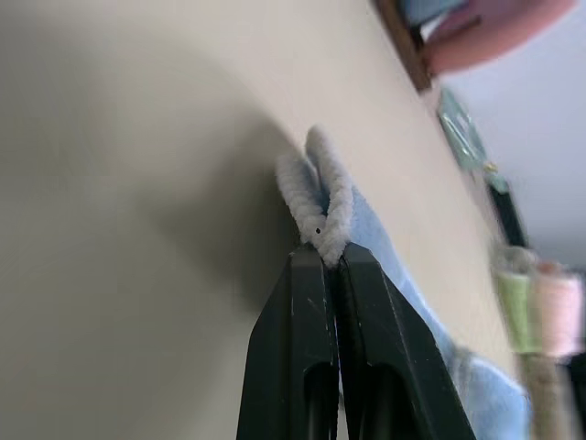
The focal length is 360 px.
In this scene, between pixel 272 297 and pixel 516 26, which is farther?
pixel 516 26

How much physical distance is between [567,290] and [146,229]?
58.8cm

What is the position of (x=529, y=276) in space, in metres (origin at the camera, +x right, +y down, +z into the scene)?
(0.346, 0.080, 0.523)

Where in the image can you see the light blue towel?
[323,197]

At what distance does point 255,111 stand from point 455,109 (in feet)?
1.845

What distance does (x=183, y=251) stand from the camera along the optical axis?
10.3 cm

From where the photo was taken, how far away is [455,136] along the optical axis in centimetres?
55.7

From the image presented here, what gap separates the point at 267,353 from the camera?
2.40 inches

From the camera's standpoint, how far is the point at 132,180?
0.097 meters

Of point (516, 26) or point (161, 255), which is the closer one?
point (161, 255)

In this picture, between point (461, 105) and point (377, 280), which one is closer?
point (377, 280)

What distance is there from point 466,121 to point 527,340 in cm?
36.3

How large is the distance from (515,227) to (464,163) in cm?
31.7

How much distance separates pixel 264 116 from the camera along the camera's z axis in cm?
15.6

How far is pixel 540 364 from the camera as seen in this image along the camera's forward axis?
0.513 metres

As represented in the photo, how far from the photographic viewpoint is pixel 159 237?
0.098m

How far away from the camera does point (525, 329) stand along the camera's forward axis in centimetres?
52.0

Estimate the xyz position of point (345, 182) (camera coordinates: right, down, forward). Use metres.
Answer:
(0.016, -0.012, 0.108)
